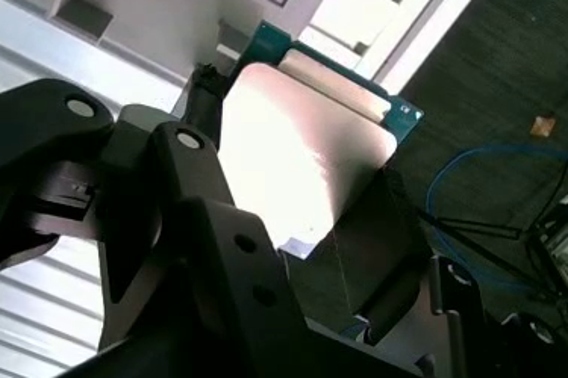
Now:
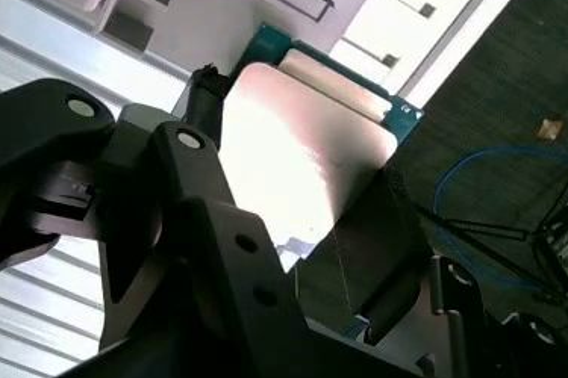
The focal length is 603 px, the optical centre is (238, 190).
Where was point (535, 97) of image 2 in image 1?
[528, 94]
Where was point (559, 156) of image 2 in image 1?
[553, 154]
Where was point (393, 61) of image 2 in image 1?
[363, 49]
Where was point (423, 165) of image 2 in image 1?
[416, 164]
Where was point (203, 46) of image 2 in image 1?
[167, 34]
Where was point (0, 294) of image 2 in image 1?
out of view
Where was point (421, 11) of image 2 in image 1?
out of view
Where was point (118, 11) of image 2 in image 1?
out of view
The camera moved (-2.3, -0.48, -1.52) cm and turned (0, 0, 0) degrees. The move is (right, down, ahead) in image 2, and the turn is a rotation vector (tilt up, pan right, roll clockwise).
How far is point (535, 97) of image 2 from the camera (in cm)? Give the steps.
Same point in image 1: (528, 94)
Lens distortion: small
Without the rotation = (528, 94) rotated by (0, 0, 0) degrees = (528, 94)
Disparity in x = 528 − 535 = -7 px, too small to triangulate
Depth ≈ 128.9 cm
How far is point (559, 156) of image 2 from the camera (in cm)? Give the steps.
Same point in image 1: (553, 154)
Lens distortion: small
Without the rotation = (553, 154) rotated by (0, 0, 0) degrees = (553, 154)
Disparity in x = 553 − 559 = -6 px, too small to triangulate
Depth ≈ 136.4 cm
